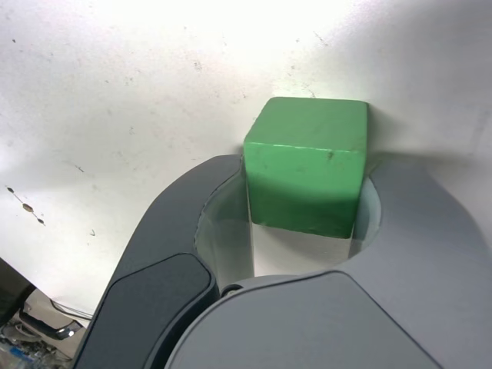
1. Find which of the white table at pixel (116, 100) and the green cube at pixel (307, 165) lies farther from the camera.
The white table is more distant.
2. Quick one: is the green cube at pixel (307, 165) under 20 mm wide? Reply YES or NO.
NO
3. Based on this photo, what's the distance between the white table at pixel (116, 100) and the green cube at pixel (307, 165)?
114 mm or so.
